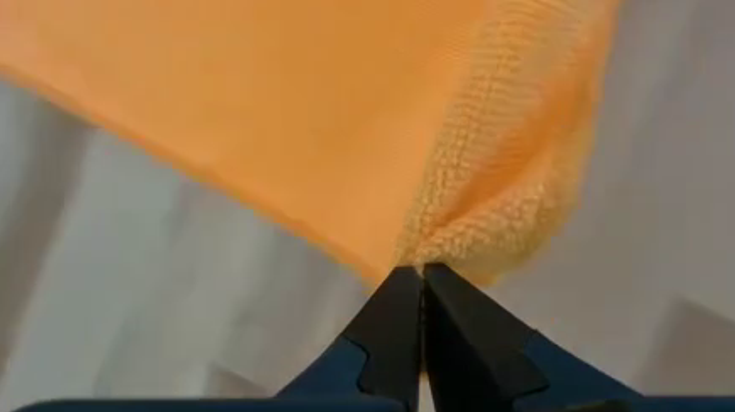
Question: What's the range from the camera to the towel at <279, 71> (millimeters)? Roughly is fine. Say it as you would aloud.
Answer: two hundred thirty-seven millimetres

Question: Does the gap between the lens and the point at <647, 10> exceed 170 millimetres? Reply YES or NO.
Answer: YES

Question: Not the pixel distance, the real one: how far is the point at <685, 267> from the towel at <279, 71> (millimeters)? Roughly is fine. Say it as you would aloud.
Answer: one hundred ninety-one millimetres

Question: Quick check: how far is the point at <244, 316> from the point at <244, 88> (millimeters)? Roughly is fine. Say it as you would aloud.
Answer: one hundred two millimetres

Question: Where along the depth axis is the point at <244, 88>, counting from the camera (millimeters)? Roughly is fine. Say it as you would aloud.
Answer: two hundred thirty-nine millimetres

Question: how far apart the point at <85, 208> and the point at <430, 309>
[millimeters] Roughly is fine. Say it as you would aloud.
Answer: two hundred sixteen millimetres

Question: How far off is the point at <85, 208> from whoever took this picture (millimeters)? Roughly is fine. Say it as you would aloud.
Answer: two hundred fifty-two millimetres

